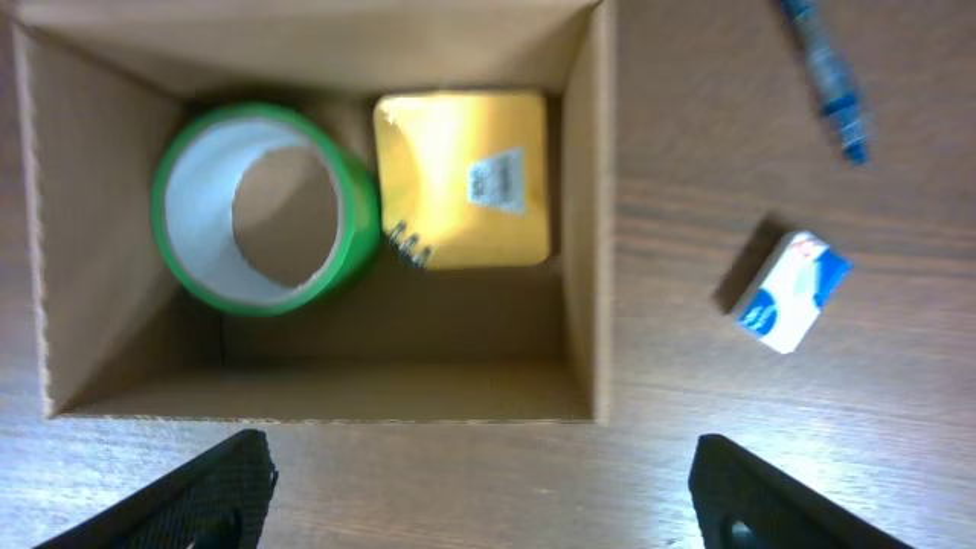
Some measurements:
**Can you estimate how wide the green tape roll actually is?
a. 33.4 cm
b. 17.7 cm
c. 5.0 cm
d. 9.4 cm**
d.

**Give the depth of the green tape roll relative to the camera.
a. 91.4 cm
b. 35.6 cm
c. 22.2 cm
d. 57.0 cm**
c.

**Could you tell me how far apart the blue pen at pixel (828, 69) and the box at pixel (465, 345) really are?
a. 87.4 cm
b. 44.3 cm
c. 22.5 cm**
c.

**Is the yellow packet's width under 16 cm?
a. Yes
b. No**
a.

